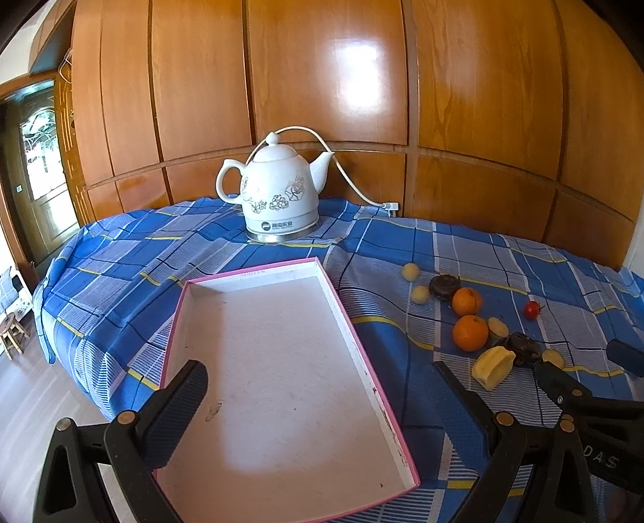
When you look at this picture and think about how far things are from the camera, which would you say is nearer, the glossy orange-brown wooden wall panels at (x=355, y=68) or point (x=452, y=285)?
point (x=452, y=285)
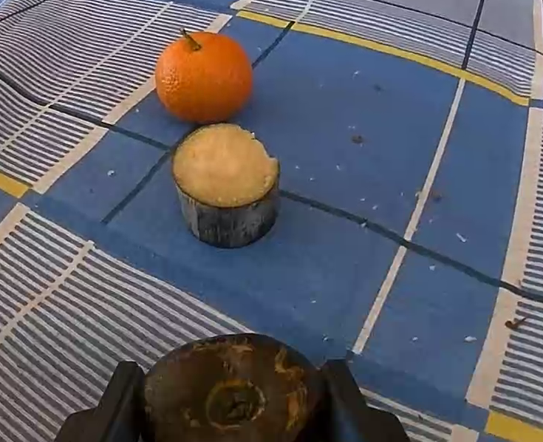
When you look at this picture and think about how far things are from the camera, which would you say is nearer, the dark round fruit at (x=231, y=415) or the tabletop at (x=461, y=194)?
dark round fruit
